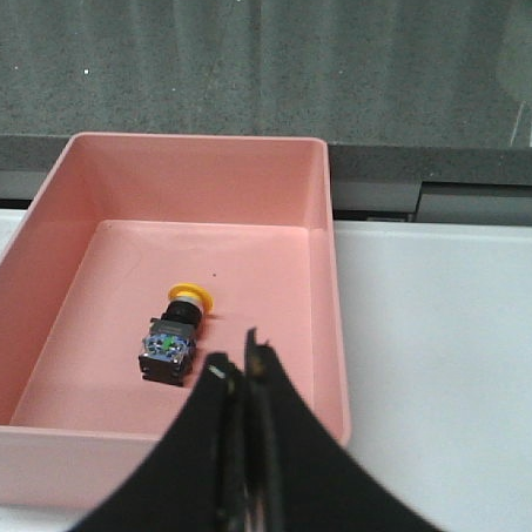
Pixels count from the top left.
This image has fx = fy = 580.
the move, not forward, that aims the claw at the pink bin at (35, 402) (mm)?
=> 150 millimetres to the left, 196 millimetres down
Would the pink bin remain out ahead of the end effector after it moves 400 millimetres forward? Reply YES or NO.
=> NO
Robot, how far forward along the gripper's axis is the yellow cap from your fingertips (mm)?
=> 334 millimetres
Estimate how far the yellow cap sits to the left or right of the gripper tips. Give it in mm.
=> 47 millimetres to the left
